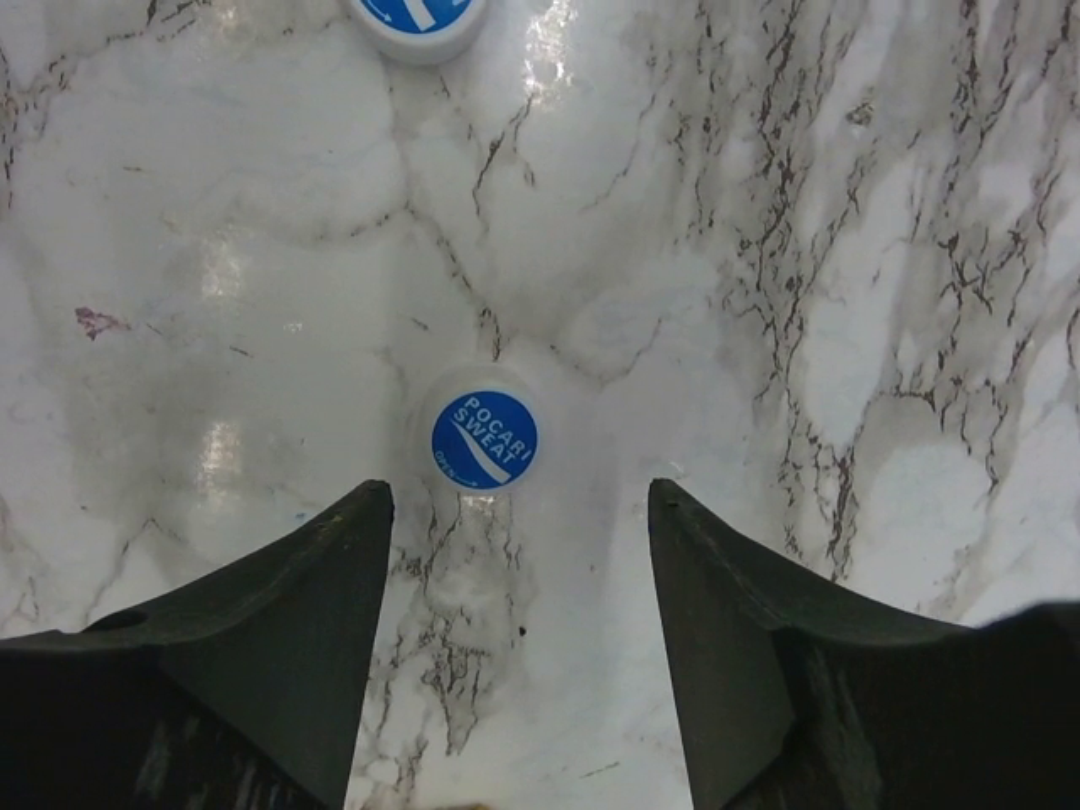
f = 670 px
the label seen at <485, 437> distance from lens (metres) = 0.153
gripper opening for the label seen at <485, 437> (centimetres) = 2.4
